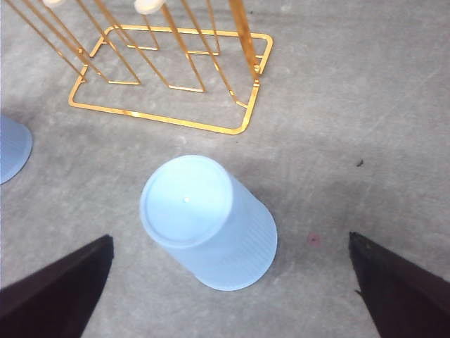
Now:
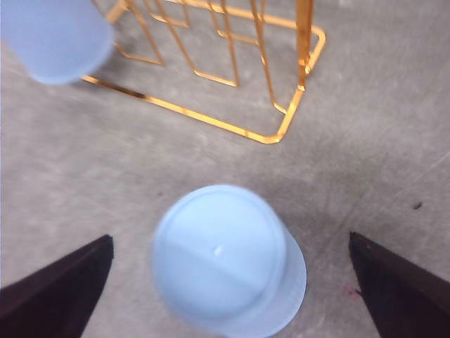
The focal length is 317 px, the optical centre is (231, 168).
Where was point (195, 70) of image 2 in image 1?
[168, 85]
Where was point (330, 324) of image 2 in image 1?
[300, 267]
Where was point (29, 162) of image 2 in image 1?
[41, 181]
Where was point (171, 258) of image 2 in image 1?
[154, 213]
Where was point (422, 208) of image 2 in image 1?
[363, 164]
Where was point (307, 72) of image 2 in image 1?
[258, 71]
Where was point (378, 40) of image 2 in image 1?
[316, 36]
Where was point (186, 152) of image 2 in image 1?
[170, 152]
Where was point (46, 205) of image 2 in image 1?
[59, 214]
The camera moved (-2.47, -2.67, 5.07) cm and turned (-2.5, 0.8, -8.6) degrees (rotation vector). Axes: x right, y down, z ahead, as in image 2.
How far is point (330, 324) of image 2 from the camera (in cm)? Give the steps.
Match in image 1: (300, 267)
Lens distortion: small
Corrected for the turn = (300, 267) rotated by (2.5, -0.8, 8.6) degrees = (280, 261)
Disparity in y = 261 - 324 = -63 px
Pixels from centre = 261 - 168 = 93 px
Depth = (focal length * move down - pixels from centre * move ahead) / disparity = (317 * (-2.67) - 93 * 5.07) / (-63) = (-846.39 - 471.51) / (-63) = -1317.9 / (-63) = 20.9 cm
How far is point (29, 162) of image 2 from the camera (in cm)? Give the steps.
Match in image 1: (41, 181)
Lens distortion: small
Corrected for the turn = (41, 181) rotated by (2.5, -0.8, 8.6) degrees = (36, 138)
Disparity in y = 138 - 162 = -24 px
Pixels from centre = 138 - 168 = -30 px
Depth = (focal length * move down - pixels from centre * move ahead) / disparity = (317 * (-2.67) - (-30) * 5.07) / (-24) = (-846.39 - (-152.1)) / (-24) = -694.29 / (-24) = 28.9 cm
